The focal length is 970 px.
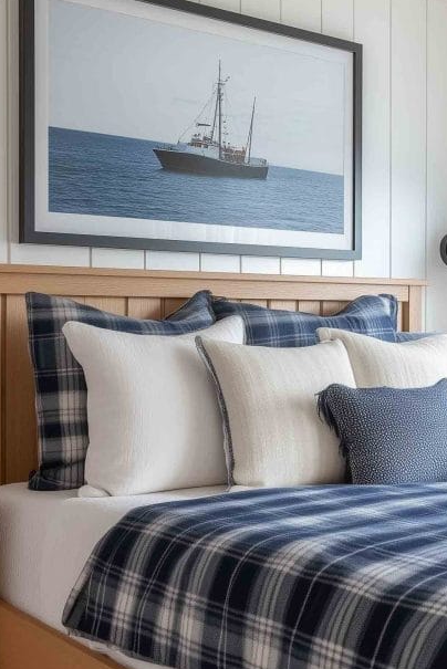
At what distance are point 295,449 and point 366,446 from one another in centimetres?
17

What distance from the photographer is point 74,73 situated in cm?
280

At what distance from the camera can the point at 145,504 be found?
2052 mm

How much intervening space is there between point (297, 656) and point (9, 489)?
1.21 metres

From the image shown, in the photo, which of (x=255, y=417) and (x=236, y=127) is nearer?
(x=255, y=417)

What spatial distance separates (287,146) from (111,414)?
1359 millimetres

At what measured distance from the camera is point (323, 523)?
1768 millimetres

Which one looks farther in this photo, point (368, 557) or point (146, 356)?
point (146, 356)

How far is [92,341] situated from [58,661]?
75 cm

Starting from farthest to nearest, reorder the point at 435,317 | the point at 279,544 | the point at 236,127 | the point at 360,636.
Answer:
the point at 435,317 → the point at 236,127 → the point at 279,544 → the point at 360,636

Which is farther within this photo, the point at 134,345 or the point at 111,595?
the point at 134,345

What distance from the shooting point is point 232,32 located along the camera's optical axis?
10.3 ft

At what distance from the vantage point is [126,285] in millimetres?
2840

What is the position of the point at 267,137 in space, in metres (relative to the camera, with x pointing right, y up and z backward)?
(0.14, 0.64, -3.22)

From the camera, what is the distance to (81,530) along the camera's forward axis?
2051 mm

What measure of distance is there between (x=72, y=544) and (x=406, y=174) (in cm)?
216

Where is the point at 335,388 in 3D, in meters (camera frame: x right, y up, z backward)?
(0.27, -0.13, -2.35)

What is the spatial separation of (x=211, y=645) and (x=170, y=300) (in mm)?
1463

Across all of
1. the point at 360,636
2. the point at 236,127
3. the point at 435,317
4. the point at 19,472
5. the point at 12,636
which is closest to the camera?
the point at 360,636

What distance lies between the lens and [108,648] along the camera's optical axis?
6.13 feet

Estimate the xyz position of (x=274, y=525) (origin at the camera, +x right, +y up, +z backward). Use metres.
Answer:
(0.09, -0.35, -1.76)

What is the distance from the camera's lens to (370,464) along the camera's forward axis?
224 centimetres

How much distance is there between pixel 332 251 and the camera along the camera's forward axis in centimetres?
337
